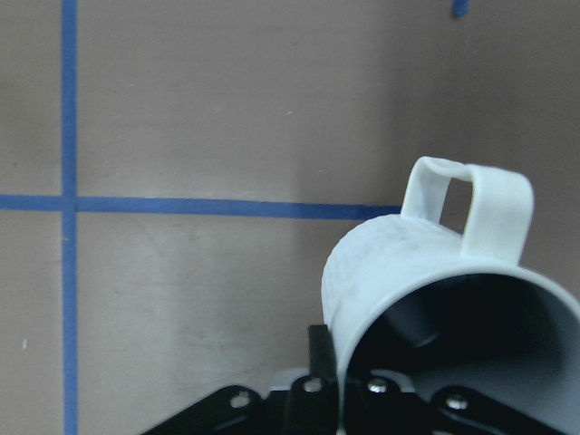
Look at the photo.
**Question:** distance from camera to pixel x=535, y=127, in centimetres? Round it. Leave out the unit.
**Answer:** 26

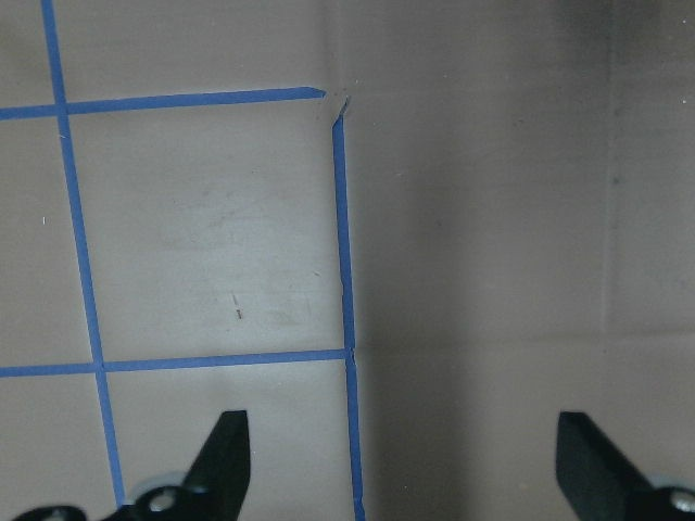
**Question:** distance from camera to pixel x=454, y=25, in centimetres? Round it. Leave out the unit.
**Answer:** 43

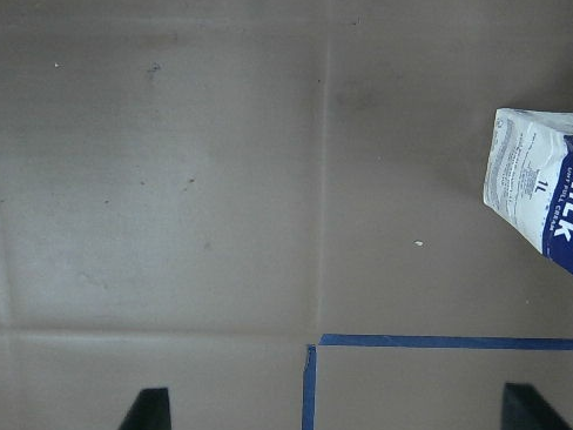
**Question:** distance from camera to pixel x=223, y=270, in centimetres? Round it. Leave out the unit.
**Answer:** 43

